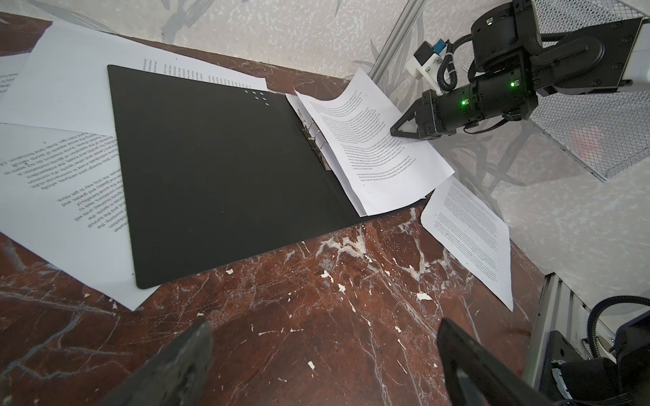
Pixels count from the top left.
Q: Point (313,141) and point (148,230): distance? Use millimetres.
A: 283 millimetres.
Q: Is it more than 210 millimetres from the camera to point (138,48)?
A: Yep.
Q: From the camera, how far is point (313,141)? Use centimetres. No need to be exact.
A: 42 centimetres.
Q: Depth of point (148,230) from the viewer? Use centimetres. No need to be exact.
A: 21 centimetres.
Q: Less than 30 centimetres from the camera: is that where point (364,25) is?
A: Nope.
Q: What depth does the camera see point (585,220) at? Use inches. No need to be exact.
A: 20 inches.
